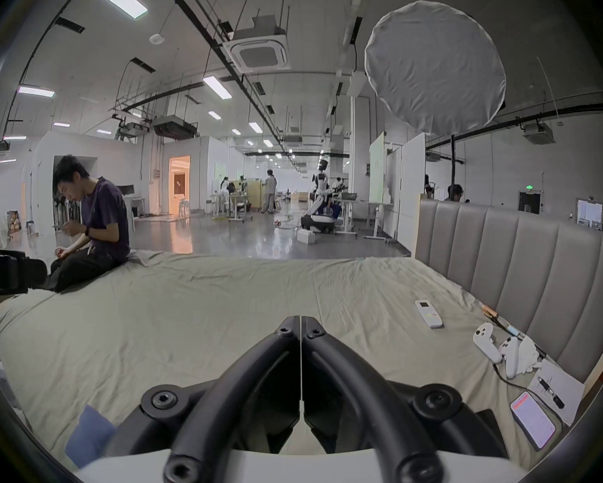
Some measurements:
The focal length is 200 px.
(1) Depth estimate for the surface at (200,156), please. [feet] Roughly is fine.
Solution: 20
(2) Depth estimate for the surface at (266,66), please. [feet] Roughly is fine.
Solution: 9
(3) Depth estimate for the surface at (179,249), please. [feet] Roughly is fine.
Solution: 9
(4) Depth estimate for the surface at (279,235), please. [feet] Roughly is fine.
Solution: 13
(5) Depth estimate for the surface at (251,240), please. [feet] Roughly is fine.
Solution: 12
